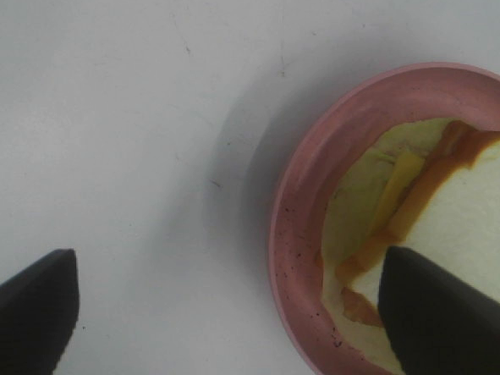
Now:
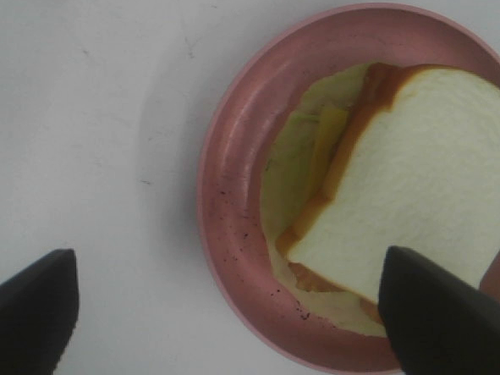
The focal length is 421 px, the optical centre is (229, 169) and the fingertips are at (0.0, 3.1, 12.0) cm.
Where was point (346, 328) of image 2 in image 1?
[374, 363]
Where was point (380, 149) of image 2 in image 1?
[454, 202]
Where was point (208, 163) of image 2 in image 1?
[287, 181]
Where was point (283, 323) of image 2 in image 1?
[318, 346]
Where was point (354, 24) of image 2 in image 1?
[441, 79]
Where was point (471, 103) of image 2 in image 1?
out of view
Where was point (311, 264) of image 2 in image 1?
[372, 297]
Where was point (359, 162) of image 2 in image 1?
[433, 211]
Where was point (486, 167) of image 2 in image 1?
out of view
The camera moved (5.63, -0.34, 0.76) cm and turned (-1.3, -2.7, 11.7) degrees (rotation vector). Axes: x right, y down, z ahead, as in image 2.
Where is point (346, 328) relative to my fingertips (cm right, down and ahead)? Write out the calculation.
Same point in image 1: (374, 363)
Lens distortion: small
With the camera's turn undone = (374, 363) rotated by (1.3, 2.7, -11.7) degrees = (431, 320)
Shift in x = 431 - 346 = 85 px
Pixels from centre = 431 - 229 = 202 px
Depth = (focal length * move right - pixels from centre * move ahead) / shift = (421 * 5.63 - 202 * 0.76) / 85 = (2370.23 - 153.52) / 85 = 2216.71 / 85 = 26.1 cm
Right of the camera = (x - centre x) * depth / focal length = (346 - 229) * 26.1 / 421 = 7.3 cm
Down from the camera = (y - centre y) * depth / focal length = (328 - 169) * 26.1 / 421 = 9.9 cm
Offset = (right, down, depth) - fingertips = (7.3, 9.9, 26.1) - (0.0, 3.1, 12.0) = (7.3, 6.8, 14.1) cm
Is that point where the fingertips would close? no
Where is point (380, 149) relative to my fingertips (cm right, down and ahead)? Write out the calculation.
Same point in image 1: (454, 202)
Lens distortion: small
With the camera's turn undone = (454, 202) rotated by (1.3, 2.7, -11.7) degrees = (481, 144)
Shift in x = 481 - 380 = 101 px
Pixels from centre = 481 - 229 = 252 px
Depth = (focal length * move right - pixels from centre * move ahead) / shift = (421 * 5.63 - 252 * 0.76) / 101 = (2370.23 - 191.52) / 101 = 2178.71 / 101 = 21.6 cm
Right of the camera = (x - centre x) * depth / focal length = (380 - 229) * 21.6 / 421 = 7.7 cm
Down from the camera = (y - centre y) * depth / focal length = (149 - 169) * 21.6 / 421 = -1.0 cm
Offset = (right, down, depth) - fingertips = (7.7, -1.0, 21.6) - (0.0, 3.1, 12.0) = (7.7, -4.1, 9.6) cm
Is that point where the fingertips would close? no
